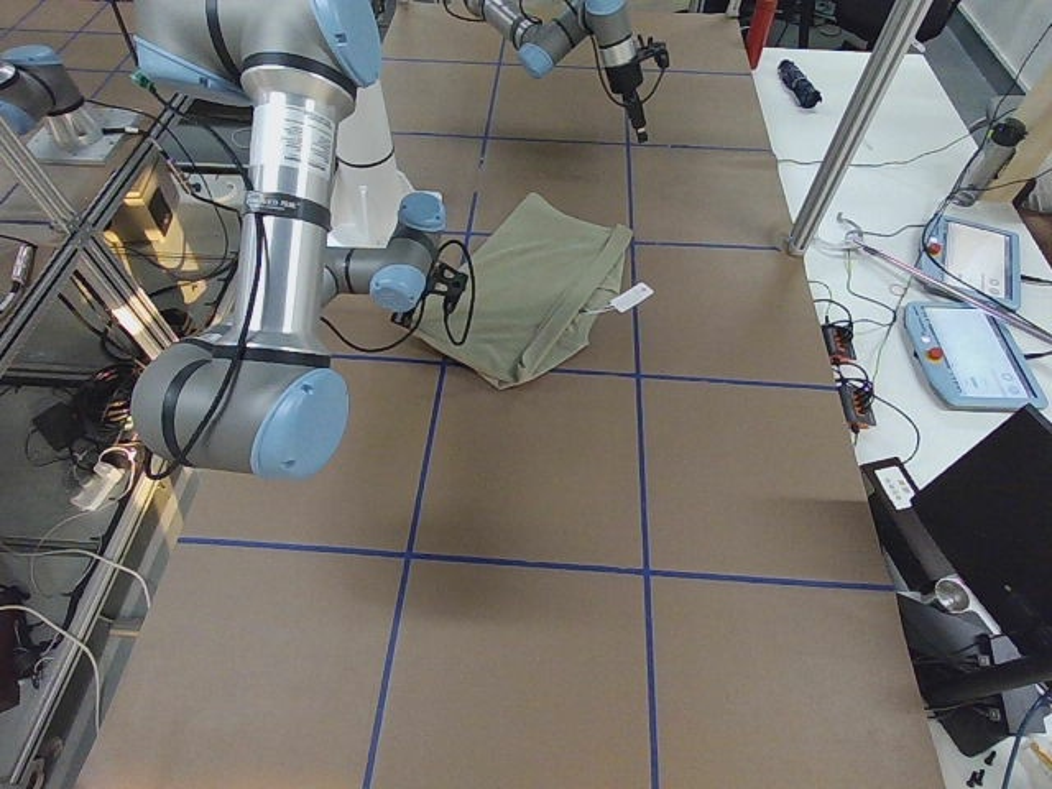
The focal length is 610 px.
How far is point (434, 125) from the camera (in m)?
1.735
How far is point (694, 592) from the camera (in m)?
0.984
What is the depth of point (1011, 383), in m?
1.323
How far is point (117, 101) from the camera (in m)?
1.846
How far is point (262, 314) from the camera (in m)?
0.602
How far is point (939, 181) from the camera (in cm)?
176.3
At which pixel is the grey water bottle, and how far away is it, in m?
(1005, 137), 1.570 m
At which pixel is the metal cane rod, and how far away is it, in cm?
(858, 240), 162.2 cm
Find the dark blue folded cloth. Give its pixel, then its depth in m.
(802, 89), 1.982 m
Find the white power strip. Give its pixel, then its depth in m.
(99, 480), 1.848 m
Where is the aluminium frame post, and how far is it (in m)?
(903, 27), 1.015 m
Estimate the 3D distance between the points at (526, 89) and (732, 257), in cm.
88.1
